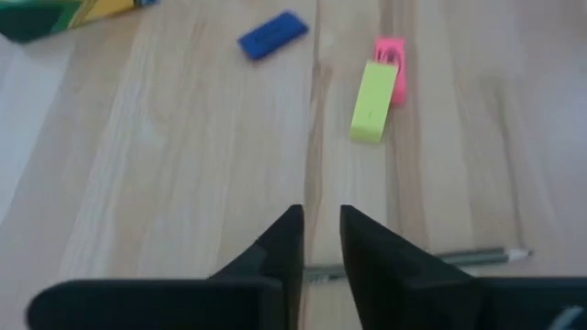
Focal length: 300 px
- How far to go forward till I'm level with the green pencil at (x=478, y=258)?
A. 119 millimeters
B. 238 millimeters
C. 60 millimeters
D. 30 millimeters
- D.
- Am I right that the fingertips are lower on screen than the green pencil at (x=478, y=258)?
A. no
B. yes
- A.
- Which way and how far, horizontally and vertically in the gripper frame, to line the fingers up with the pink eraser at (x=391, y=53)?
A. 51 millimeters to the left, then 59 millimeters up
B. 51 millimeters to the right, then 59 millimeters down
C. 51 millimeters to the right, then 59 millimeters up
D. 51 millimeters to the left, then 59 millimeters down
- C.
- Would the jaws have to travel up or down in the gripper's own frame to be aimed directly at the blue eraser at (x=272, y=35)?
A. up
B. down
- A.
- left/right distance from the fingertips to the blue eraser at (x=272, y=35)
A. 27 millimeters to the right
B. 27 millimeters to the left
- B.
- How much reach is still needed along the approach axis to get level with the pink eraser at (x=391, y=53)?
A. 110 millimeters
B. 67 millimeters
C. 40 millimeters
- A.
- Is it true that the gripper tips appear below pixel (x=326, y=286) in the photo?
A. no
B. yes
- A.
